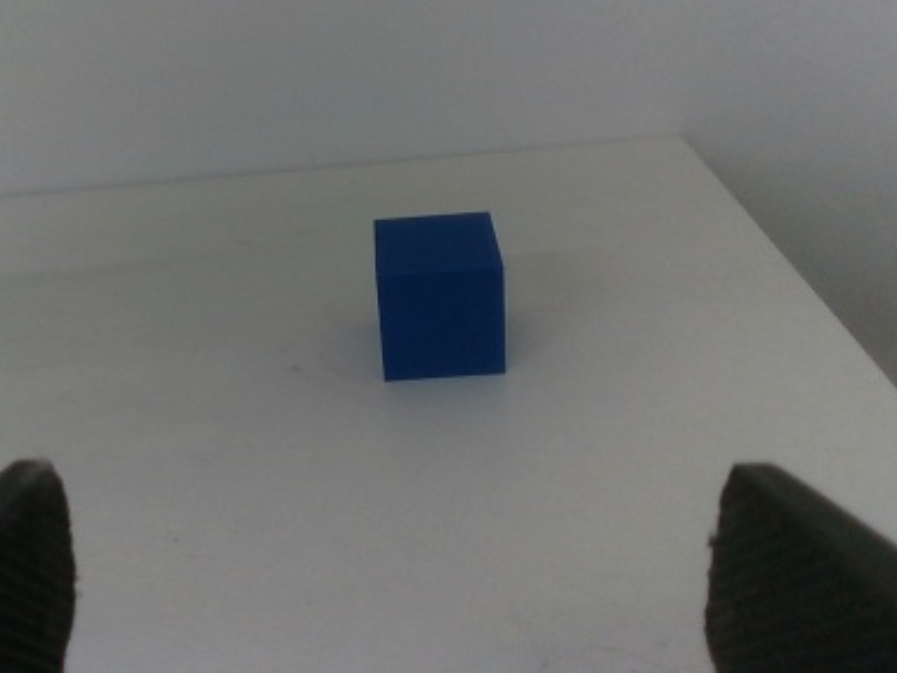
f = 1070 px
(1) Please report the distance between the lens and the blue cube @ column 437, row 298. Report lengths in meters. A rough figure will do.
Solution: Its depth is about 0.43 m.
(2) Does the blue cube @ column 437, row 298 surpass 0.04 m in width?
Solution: yes
